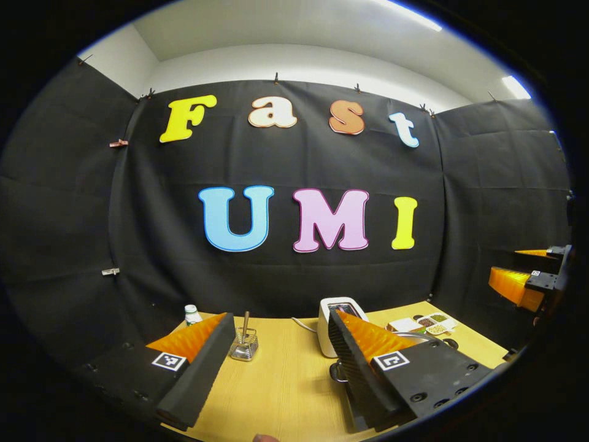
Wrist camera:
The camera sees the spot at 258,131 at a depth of 0.837 metres.
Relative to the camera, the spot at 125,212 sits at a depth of 0.707 metres.
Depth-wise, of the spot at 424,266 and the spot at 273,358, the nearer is the spot at 273,358.
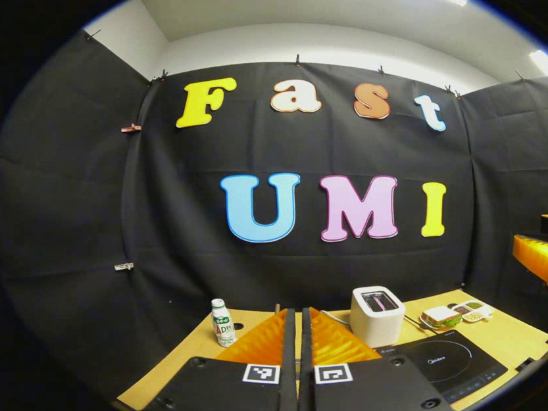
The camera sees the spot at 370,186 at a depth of 0.875 metres.
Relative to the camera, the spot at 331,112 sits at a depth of 0.887 metres.
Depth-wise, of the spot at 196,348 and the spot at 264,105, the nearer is the spot at 196,348.
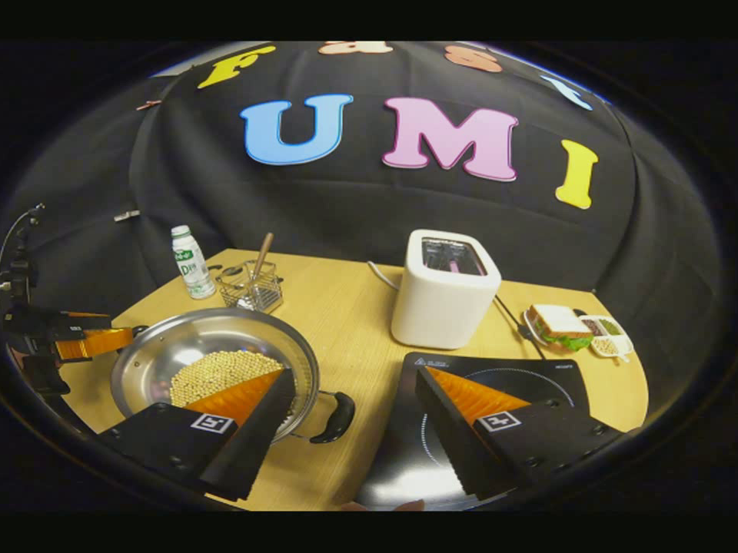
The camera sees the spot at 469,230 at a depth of 0.598 metres.
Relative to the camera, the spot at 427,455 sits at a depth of 0.144 metres.
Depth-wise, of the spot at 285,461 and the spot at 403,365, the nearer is the spot at 285,461.
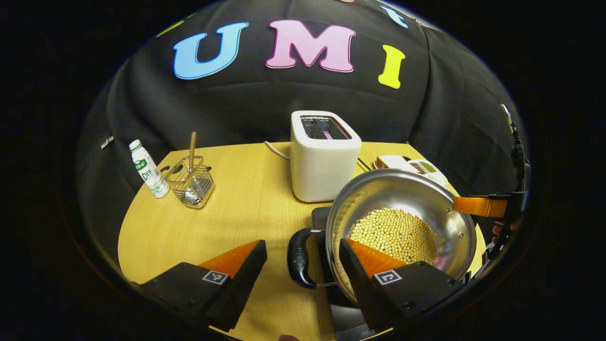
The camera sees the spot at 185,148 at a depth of 0.549 metres.
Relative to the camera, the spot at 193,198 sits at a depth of 0.280 metres.
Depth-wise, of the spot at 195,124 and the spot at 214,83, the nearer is the spot at 214,83.
